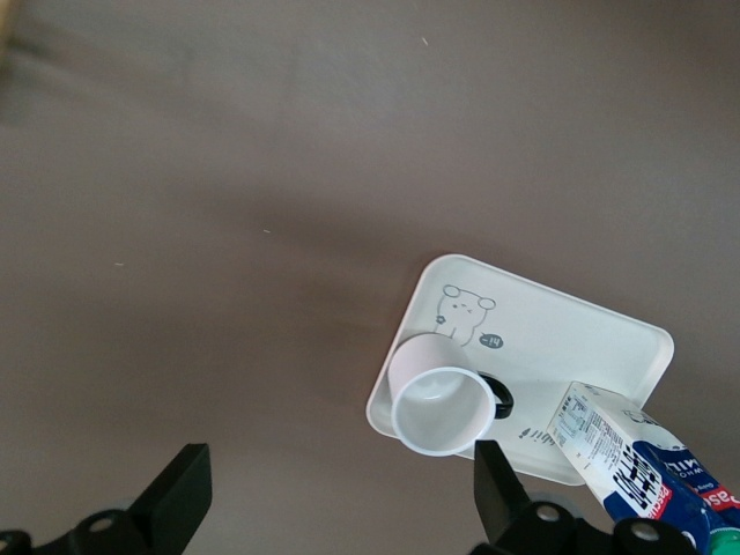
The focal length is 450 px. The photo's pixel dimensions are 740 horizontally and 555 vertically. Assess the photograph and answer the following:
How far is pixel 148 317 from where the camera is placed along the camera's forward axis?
0.449 m

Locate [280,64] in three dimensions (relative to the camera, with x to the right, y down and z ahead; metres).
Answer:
(-0.081, -0.191, 0.389)

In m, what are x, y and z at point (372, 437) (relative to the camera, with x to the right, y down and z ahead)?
(-0.001, 0.178, 0.513)

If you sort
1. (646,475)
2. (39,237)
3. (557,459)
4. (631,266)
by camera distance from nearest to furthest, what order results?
(646,475), (39,237), (631,266), (557,459)

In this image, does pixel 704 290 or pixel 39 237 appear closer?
pixel 39 237

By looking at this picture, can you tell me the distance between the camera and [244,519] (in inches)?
20.98

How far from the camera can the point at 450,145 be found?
1.381ft

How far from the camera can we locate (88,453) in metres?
0.490

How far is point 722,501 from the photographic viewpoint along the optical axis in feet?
1.139

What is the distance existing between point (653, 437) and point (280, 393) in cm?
37.0

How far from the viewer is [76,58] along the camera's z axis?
14.81 inches

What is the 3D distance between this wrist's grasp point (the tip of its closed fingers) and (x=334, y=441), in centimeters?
36.7

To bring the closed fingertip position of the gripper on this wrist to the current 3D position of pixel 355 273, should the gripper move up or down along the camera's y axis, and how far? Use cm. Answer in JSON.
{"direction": "up", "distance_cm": 7.1}

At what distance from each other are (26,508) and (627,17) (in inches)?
31.50

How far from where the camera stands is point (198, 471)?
0.458 feet

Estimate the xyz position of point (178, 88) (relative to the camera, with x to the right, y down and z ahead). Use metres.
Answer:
(-0.171, -0.170, 0.389)

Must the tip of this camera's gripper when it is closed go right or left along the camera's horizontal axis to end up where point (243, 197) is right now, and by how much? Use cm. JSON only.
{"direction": "left", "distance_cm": 11.2}

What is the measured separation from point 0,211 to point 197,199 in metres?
0.178

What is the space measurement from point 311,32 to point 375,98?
0.251 ft

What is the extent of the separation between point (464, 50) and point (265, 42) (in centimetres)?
17.5

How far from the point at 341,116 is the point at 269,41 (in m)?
0.086

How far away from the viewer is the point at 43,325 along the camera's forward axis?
0.443 meters

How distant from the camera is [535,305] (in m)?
0.475

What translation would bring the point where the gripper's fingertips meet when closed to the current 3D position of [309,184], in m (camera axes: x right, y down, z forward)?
(-0.050, -0.155, 0.258)

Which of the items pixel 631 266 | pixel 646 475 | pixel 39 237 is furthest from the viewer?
pixel 631 266

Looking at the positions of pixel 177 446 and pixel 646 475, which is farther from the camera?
pixel 177 446

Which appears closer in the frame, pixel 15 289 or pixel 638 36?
pixel 638 36
